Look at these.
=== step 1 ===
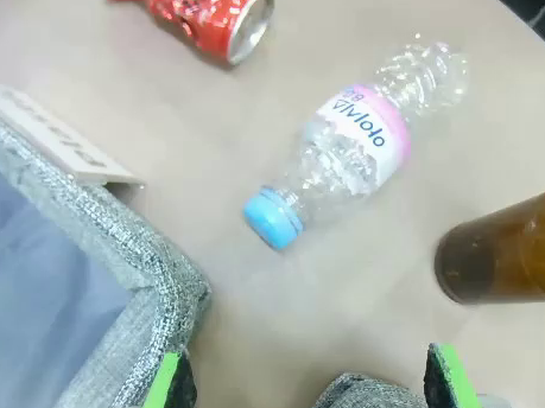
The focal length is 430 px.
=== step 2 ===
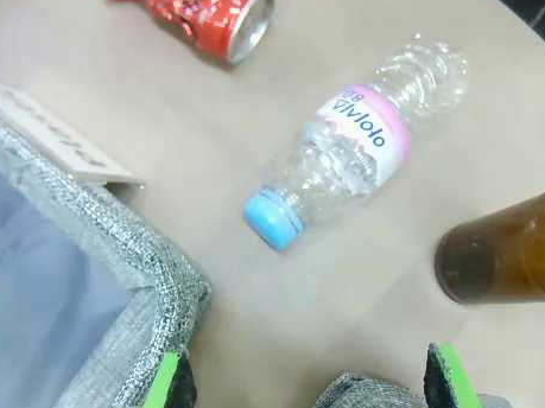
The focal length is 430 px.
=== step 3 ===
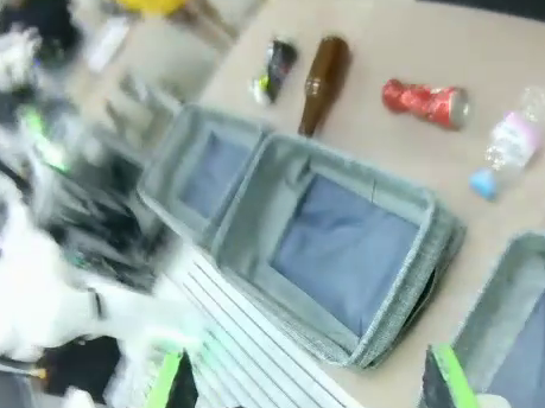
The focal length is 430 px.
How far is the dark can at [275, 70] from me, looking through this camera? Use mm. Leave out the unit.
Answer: 817
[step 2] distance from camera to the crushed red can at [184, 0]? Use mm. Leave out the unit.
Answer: 242
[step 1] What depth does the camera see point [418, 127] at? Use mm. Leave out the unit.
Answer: 282
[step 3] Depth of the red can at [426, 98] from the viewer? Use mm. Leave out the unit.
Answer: 547
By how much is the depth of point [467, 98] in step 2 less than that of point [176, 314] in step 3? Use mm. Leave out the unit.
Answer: 663
